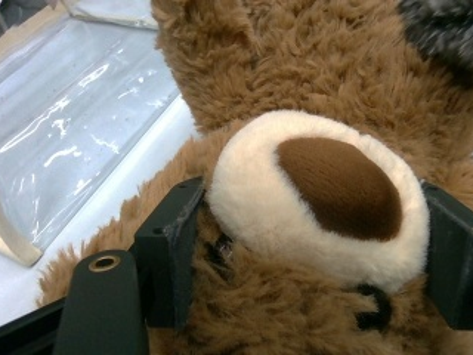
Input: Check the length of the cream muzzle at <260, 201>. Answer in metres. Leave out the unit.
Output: 0.058
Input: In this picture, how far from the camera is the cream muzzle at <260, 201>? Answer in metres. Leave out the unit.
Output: 0.081
